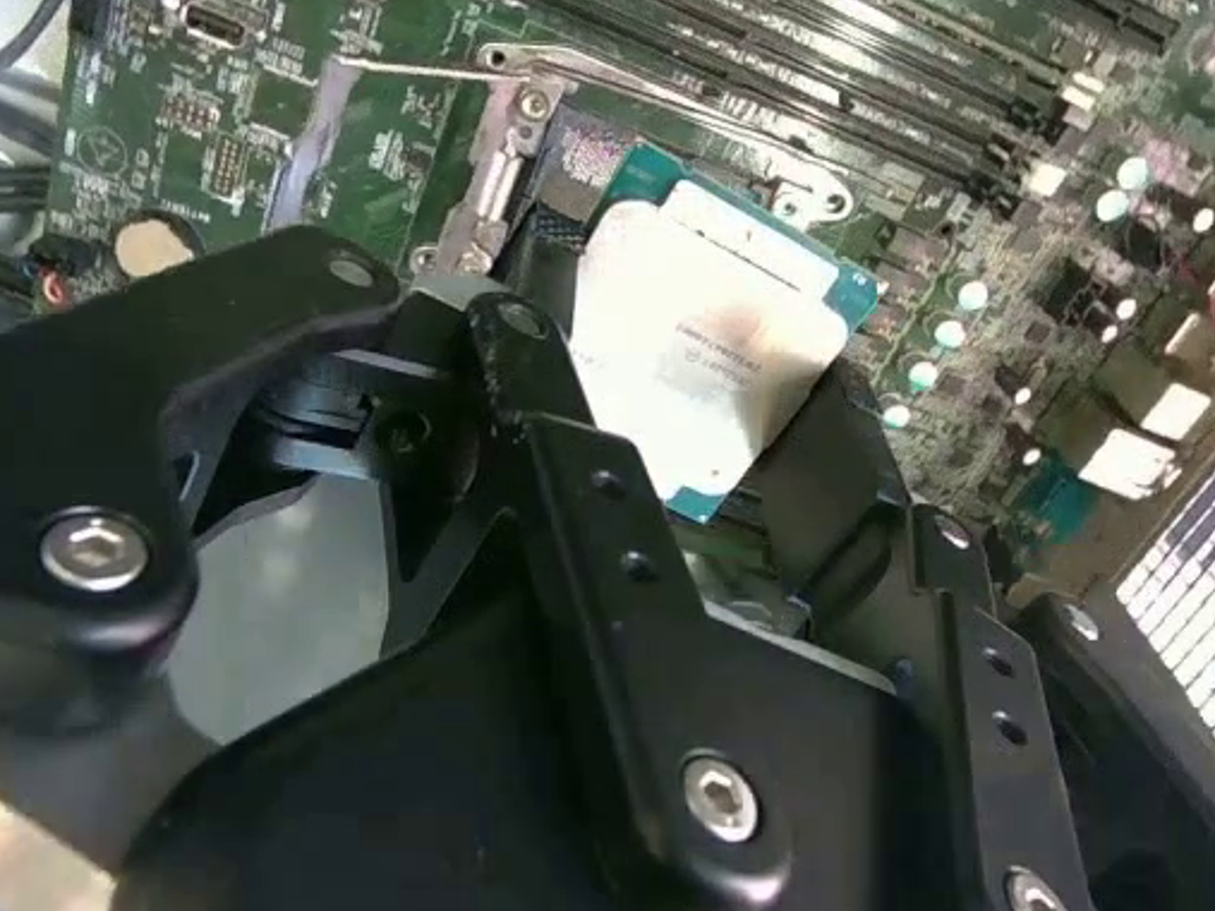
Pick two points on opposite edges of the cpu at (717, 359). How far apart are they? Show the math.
True size ≈ 4.1 cm
Edges: (578, 275), (796, 407)
Size in pixels = √((796 − 578)² + (407 − 275)²) = 255 px
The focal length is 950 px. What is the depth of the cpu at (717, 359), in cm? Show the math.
Distance from the camera = focal length × true size / size in pixels = 950 × 4.1 / 255 = 15.3 cm
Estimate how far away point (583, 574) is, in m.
0.077
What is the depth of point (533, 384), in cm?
10.5
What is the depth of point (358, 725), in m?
0.066
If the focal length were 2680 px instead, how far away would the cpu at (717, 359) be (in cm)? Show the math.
Distance from the camera = focal length × true size / size in pixels = 2680 × 4.1 / 255 = 43.1 cm
